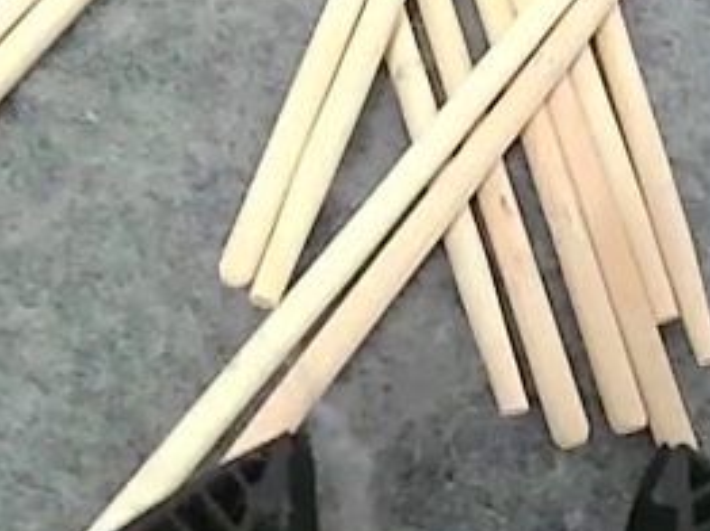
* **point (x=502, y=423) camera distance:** 18.0 centimetres
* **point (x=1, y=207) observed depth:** 18.3 centimetres
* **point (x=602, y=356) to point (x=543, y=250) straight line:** 2.0 centimetres
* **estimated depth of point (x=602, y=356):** 18.3 centimetres
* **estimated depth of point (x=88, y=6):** 19.8 centimetres
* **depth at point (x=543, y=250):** 19.1 centimetres
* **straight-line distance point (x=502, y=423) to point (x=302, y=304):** 3.4 centimetres
